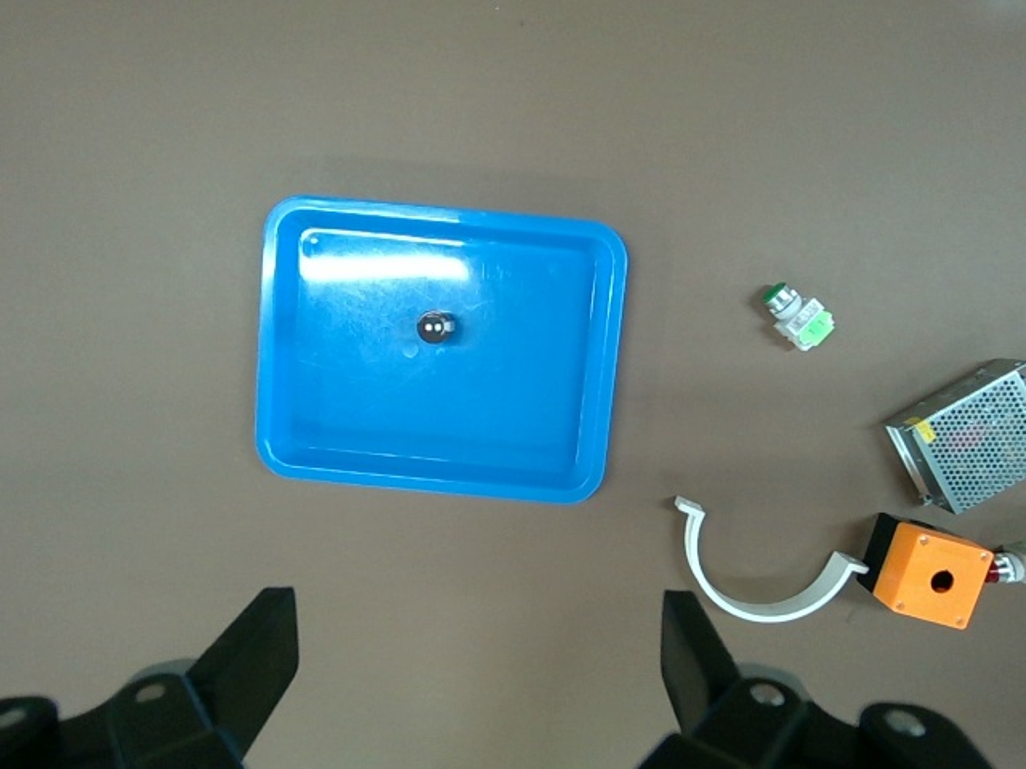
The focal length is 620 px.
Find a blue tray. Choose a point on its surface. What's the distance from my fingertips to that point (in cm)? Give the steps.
Where the fingertips would meet: at (479, 626), depth ≈ 16.4 cm
Blue tray: at (483, 396), depth ≈ 61.0 cm
Ahead = object depth − fingertip depth = 61.0 − 16.4 = 44.6 cm
Right of the fingertips ≈ -2.4 cm
Down from the fingertips ≈ -5.7 cm
Distance = √(ahead² + right² + down²) = √(44.6² + (-2.4)² + (-5.7)²) = 45.0 cm
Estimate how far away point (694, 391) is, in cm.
60.8
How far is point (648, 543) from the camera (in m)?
0.627
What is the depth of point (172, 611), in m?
0.642
